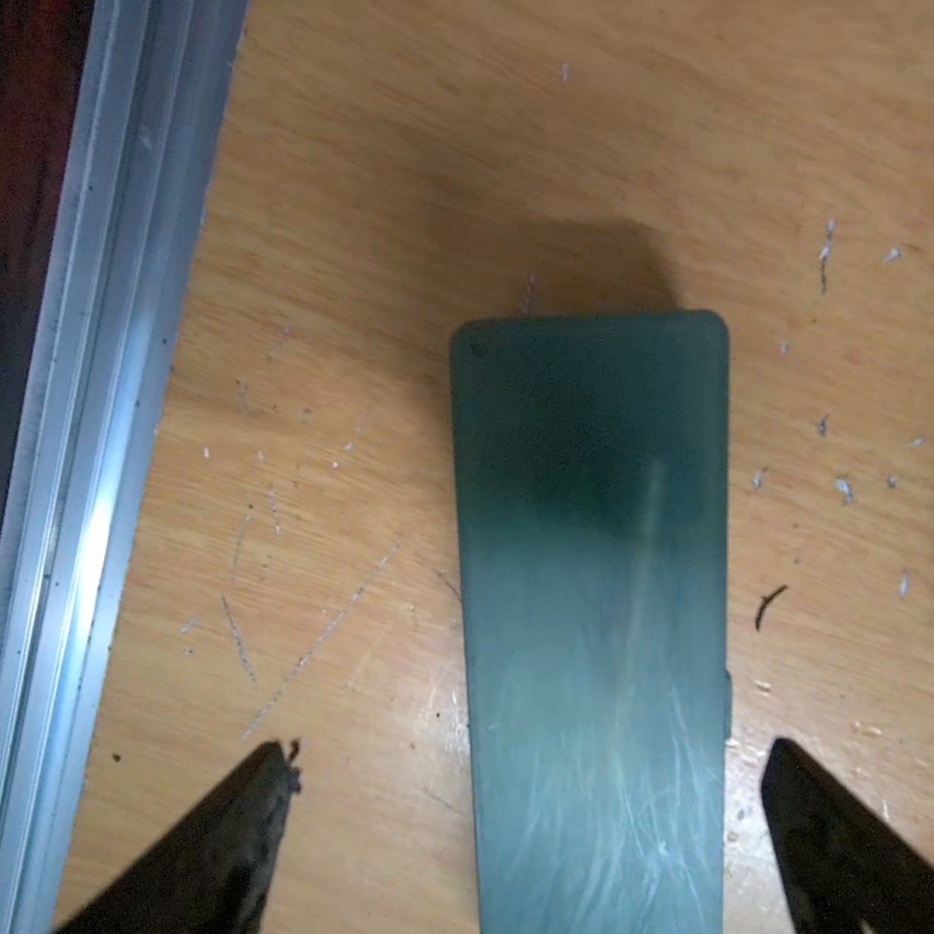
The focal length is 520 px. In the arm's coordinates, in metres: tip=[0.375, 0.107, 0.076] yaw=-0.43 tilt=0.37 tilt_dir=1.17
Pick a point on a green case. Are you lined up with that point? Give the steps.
Green case: at (617, 692)
Spot straight below the gripper: (514, 618)
Offset right in the picture ≈ 0.024 m
Offset up in the picture ≈ 0.001 m
Picture right, in the arm's axes = (cos(yaw), sin(yaw)) = (cos(-0.43), sin(-0.43)) = (0.909, -0.417)
Picture up, in the arm's axes = (-sin(yaw), cos(yaw)) = (0.417, 0.909)
Move = offset right × picture right + offset up × picture up = 0.024 × (0.909, -0.417) + 0.001 × (0.417, 0.909) = (0.022, -0.009) m
Goal = tip + move = (0.375, 0.107) + (0.022, -0.009) = (0.397, 0.098) m
Distance to move = √(0.022² + (-0.009)²) = 0.024 m
Lined up (within 0.02 m)? 0.024 ≥ 0.02, so no
